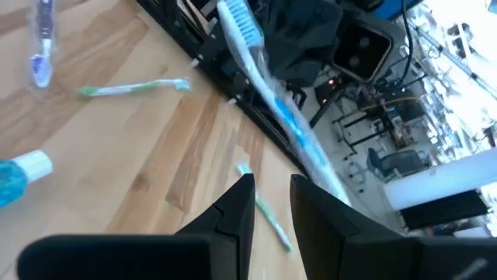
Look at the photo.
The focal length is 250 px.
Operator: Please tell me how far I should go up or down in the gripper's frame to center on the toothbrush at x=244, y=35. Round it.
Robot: Up: 6 cm
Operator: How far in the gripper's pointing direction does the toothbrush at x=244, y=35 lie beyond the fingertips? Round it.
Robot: 7 cm
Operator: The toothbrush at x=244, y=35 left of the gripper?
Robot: Yes
